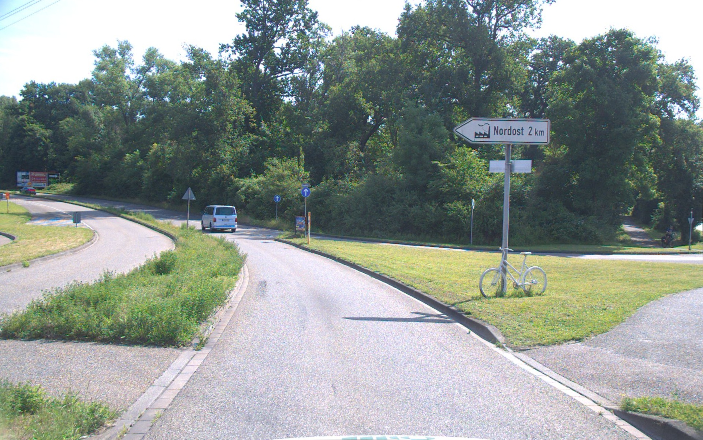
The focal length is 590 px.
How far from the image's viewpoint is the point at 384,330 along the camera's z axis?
366 inches

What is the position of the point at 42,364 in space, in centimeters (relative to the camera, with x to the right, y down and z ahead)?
(-338, 151, 635)

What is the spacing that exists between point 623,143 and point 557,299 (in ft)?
115

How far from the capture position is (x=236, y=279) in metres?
14.4

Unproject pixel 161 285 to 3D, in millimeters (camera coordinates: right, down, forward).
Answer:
(-3819, 1287, 11511)

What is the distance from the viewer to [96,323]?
7.39 meters

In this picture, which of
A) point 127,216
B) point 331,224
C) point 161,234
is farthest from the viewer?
point 127,216

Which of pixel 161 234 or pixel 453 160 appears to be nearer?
pixel 161 234

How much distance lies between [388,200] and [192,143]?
29.6 metres

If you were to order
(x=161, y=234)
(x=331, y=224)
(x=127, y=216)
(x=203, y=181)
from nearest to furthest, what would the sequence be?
(x=161, y=234)
(x=331, y=224)
(x=127, y=216)
(x=203, y=181)

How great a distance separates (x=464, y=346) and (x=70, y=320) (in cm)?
514

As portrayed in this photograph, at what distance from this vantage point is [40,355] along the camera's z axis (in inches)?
260

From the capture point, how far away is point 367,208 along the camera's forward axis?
46571mm

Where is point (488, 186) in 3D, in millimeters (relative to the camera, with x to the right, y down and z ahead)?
(9851, -2166, 44421)

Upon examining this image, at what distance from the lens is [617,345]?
8.00 meters

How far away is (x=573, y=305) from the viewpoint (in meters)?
11.3

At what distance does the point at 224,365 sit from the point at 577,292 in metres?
9.40

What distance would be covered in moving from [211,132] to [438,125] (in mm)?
32432

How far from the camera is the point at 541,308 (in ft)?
35.1

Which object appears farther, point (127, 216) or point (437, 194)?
point (127, 216)

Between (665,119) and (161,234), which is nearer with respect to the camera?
(161,234)

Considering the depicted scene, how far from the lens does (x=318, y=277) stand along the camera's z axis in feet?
59.9

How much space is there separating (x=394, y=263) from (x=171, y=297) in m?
13.8
